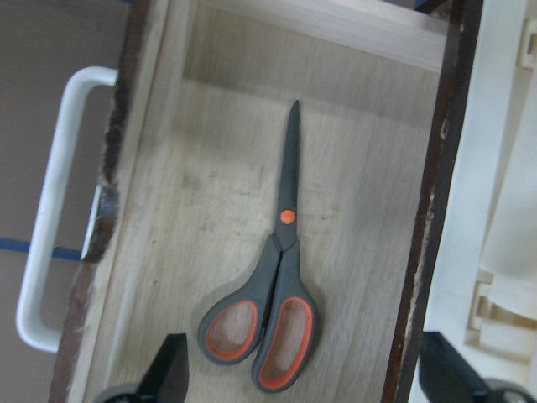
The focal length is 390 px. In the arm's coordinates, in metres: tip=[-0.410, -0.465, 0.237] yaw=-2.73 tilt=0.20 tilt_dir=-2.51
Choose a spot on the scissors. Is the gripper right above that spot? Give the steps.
Scissors: pixel (273, 291)
Spot straight below the gripper: (258, 277)
Error right in the picture ≈ 0.010 m
Error up in the picture ≈ -0.011 m
Picture right, in the arm's axes = (cos(yaw), sin(yaw)) = (cos(-2.73), sin(-2.73)) = (-0.916, -0.400)
Picture up, in the arm's axes = (-sin(yaw), cos(yaw)) = (0.400, -0.916)
Move = error right * picture right + error up * picture up = 0.010 * (-0.916, -0.400) + (-0.011) * (0.400, -0.916) = (-0.014, 0.006) m
Goal = tip + move = (-0.410, -0.465) + (-0.014, 0.006) = (-0.424, -0.459) m
Length of the move = sqrt((-0.014)^2 + 0.006^2) = 0.015 m
Lined up (within 0.02 m)? 0.015 < 0.02, so yes
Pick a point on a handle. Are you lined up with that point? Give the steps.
Handle: pixel (291, 297)
Spot straight below the gripper: (258, 277)
Error right in the picture ≈ 0.021 m
Error up in the picture ≈ -0.015 m
Picture right, in the arm's axes = (cos(yaw), sin(yaw)) = (cos(-2.73), sin(-2.73)) = (-0.916, -0.400)
Picture up, in the arm's axes = (-sin(yaw), cos(yaw)) = (0.400, -0.916)
Move = error right * picture right + error up * picture up = 0.021 * (-0.916, -0.400) + (-0.015) * (0.400, -0.916) = (-0.025, 0.005) m
Goal = tip + move = (-0.410, -0.465) + (-0.025, 0.005) = (-0.435, -0.460) m
Length of the move = sqrt((-0.025)^2 + 0.005^2) = 0.025 m
Lined up (within 0.02 m)? 0.025 >= 0.02, so no
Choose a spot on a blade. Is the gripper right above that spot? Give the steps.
Blade: pixel (288, 196)
Spot straight below the gripper: (258, 277)
Error right in the picture ≈ 0.022 m
Error up in the picture ≈ 0.055 m
Picture right, in the arm's axes = (cos(yaw), sin(yaw)) = (cos(-2.73), sin(-2.73)) = (-0.916, -0.400)
Picture up, in the arm's axes = (-sin(yaw), cos(yaw)) = (0.400, -0.916)
Move = error right * picture right + error up * picture up = 0.022 * (-0.916, -0.400) + 0.055 * (0.400, -0.916) = (0.002, -0.059) m
Goal = tip + move = (-0.410, -0.465) + (0.002, -0.059) = (-0.408, -0.524) m
Length of the move = sqrt(0.002^2 + (-0.059)^2) = 0.059 m
Lined up (within 0.02 m)? 0.059 >= 0.02, so no
